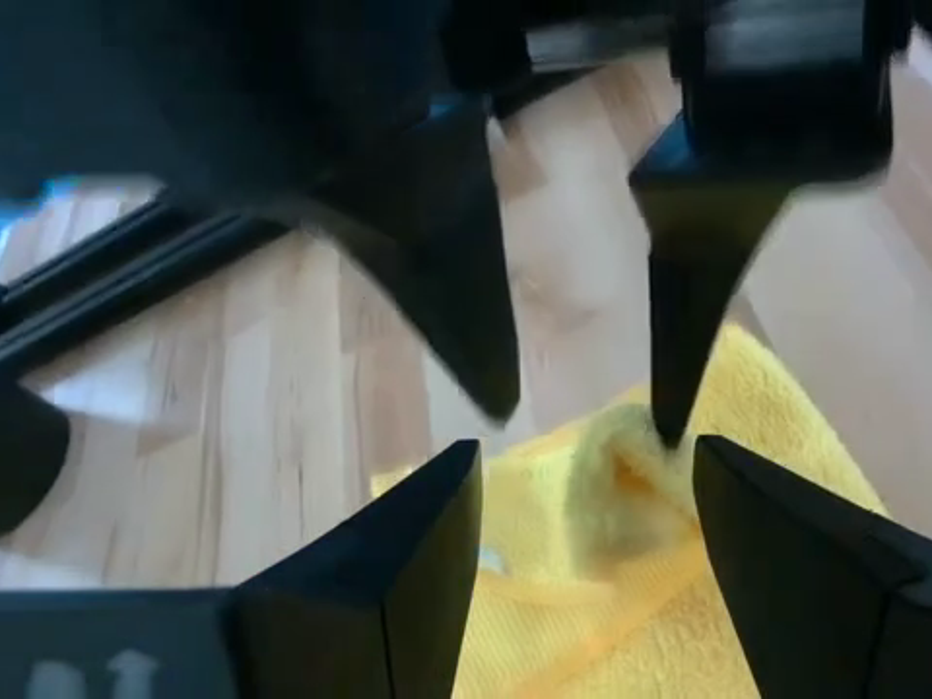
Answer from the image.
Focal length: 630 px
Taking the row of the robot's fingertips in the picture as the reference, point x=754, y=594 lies below it.
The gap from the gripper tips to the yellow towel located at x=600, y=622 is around 101 mm.
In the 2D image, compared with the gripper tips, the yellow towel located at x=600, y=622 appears lower.
